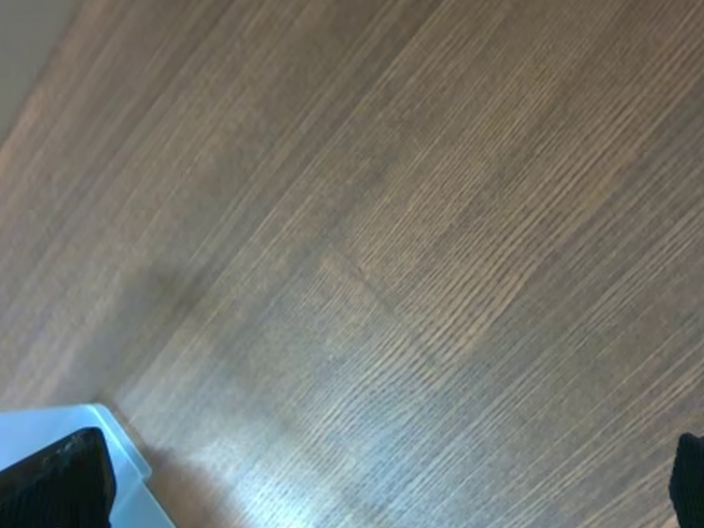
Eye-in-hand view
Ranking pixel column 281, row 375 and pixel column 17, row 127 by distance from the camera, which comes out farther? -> pixel column 17, row 127
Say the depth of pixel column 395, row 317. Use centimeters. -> 32.5
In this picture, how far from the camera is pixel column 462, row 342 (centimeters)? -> 30.7
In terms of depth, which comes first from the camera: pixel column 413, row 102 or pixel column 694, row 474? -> pixel column 694, row 474
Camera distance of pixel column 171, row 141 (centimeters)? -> 40.3
